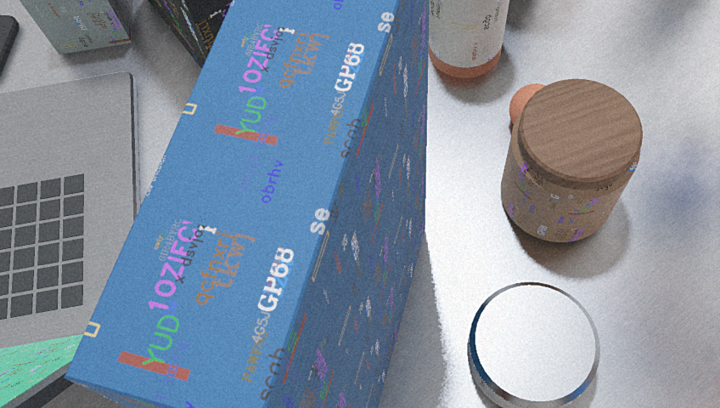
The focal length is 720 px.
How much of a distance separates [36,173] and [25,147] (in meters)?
0.029

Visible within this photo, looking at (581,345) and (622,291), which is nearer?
(581,345)

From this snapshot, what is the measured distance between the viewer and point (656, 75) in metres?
0.591

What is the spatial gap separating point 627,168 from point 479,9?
0.162 metres

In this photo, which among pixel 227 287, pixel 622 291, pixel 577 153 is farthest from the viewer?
pixel 622 291

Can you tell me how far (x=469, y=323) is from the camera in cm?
51.4

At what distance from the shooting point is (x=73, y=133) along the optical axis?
59.6cm

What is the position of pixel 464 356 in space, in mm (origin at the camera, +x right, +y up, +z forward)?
(73, -107, 505)

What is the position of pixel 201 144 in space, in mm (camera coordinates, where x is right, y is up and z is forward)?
(-51, 19, 232)

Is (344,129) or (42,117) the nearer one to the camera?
(344,129)

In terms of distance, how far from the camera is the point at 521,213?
1.698 ft

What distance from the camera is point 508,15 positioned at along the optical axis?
0.629 m

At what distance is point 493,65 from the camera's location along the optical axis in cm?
60.5

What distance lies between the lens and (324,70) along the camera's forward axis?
0.241 m

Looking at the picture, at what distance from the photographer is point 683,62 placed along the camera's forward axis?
594mm

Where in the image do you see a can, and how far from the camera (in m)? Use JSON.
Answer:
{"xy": [532, 347], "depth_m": 0.469}

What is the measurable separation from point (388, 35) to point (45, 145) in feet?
1.439

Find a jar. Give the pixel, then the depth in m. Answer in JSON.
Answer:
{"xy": [570, 159], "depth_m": 0.454}

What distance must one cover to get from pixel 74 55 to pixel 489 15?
370 millimetres
